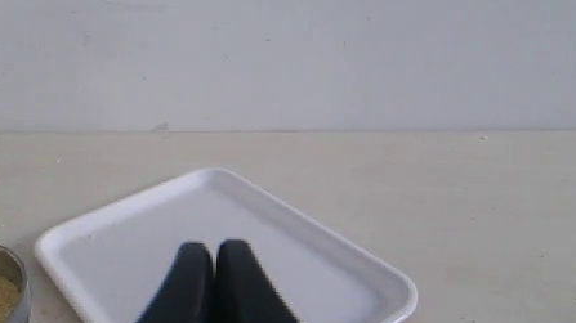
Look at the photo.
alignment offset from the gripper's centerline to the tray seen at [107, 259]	Left by 0.084 m / down by 0.213 m
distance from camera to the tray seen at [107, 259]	0.511 m
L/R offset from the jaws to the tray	Left by 0.084 m
